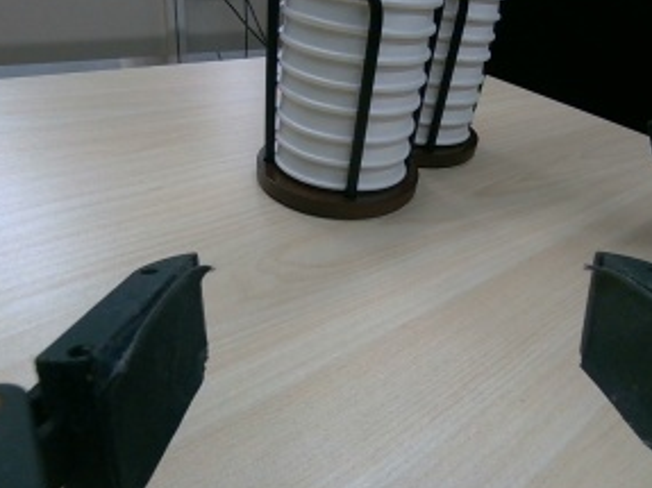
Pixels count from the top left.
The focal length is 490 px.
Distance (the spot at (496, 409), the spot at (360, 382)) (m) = 0.054
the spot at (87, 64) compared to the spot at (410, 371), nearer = spot at (410, 371)
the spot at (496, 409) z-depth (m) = 0.188
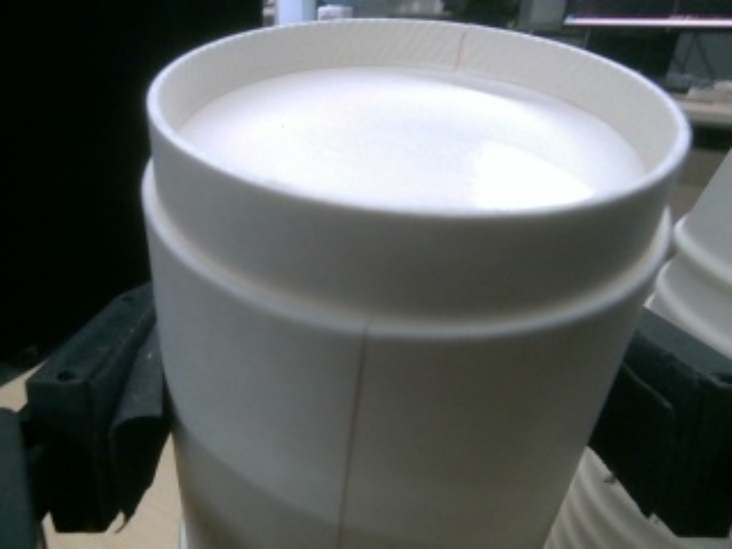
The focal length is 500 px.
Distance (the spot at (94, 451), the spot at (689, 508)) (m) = 0.082
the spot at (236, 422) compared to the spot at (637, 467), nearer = spot at (236, 422)
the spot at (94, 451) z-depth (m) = 0.063
